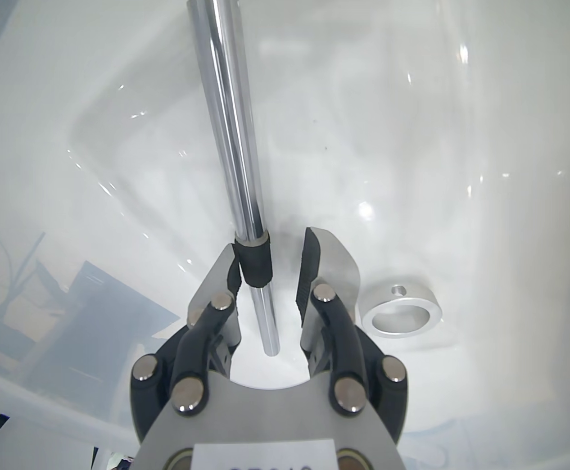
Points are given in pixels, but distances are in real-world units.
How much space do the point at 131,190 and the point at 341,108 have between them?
4.81 inches

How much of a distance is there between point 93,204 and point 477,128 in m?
0.212

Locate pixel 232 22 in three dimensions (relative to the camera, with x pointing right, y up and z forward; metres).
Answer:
(-0.017, 0.069, 0.065)

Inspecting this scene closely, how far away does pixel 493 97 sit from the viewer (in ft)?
0.259

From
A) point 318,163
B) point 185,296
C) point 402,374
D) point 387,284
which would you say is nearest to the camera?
point 402,374

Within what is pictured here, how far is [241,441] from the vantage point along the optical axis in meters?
0.050

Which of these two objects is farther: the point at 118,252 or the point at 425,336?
the point at 425,336

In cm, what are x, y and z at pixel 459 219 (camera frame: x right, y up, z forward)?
(9.5, 0.8, 11.5)

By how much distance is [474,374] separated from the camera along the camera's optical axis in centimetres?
23.2

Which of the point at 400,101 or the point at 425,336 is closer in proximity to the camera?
the point at 400,101

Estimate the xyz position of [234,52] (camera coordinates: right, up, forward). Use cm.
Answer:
(-1.7, 6.0, 6.8)

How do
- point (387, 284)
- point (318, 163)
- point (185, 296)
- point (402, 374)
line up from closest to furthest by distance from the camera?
1. point (402, 374)
2. point (318, 163)
3. point (387, 284)
4. point (185, 296)

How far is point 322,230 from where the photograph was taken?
0.411 feet

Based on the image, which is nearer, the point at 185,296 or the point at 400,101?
the point at 400,101

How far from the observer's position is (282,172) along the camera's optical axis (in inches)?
4.29

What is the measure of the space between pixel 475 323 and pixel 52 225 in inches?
13.40

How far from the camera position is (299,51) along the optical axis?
7.7 centimetres

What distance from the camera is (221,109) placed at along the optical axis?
0.074m

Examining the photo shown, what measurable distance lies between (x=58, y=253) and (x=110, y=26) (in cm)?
17.9

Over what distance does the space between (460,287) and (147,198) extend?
0.215m

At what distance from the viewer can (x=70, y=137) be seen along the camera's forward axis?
0.337 ft

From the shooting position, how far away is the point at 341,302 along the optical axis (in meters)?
0.089

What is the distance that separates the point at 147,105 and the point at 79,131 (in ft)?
0.146
